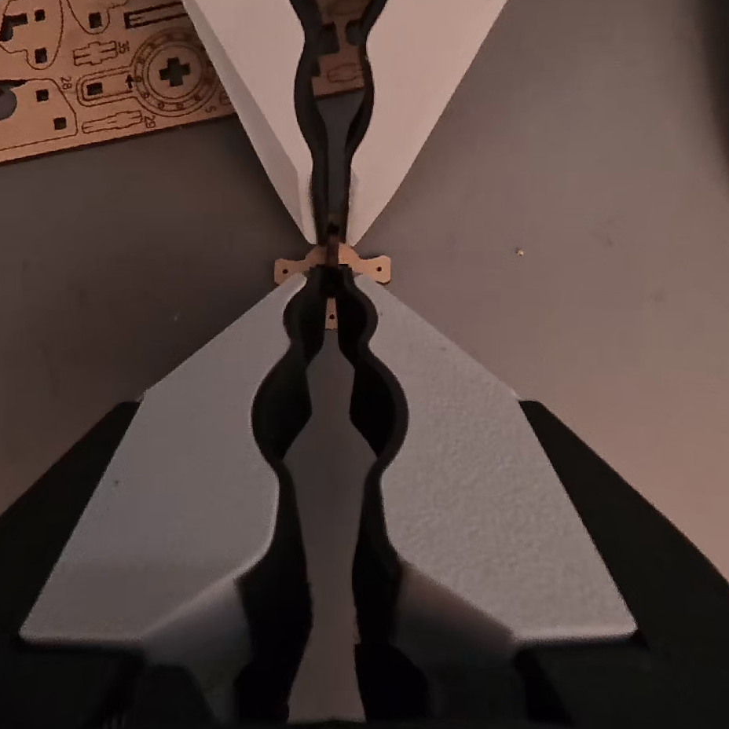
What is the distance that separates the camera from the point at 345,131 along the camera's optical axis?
16.3 centimetres

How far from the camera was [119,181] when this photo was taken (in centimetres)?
16.5

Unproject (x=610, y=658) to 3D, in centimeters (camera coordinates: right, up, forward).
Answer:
(2.4, -2.9, 6.5)

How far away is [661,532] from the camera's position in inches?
3.06

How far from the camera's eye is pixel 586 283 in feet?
0.517

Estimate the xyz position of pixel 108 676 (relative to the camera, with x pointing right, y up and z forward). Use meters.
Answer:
(-0.025, -0.030, 0.061)

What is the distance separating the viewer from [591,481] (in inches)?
3.31

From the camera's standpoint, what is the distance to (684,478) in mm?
153

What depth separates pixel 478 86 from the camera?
0.532ft

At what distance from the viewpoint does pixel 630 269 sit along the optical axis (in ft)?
0.516

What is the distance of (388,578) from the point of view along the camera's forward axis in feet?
0.237
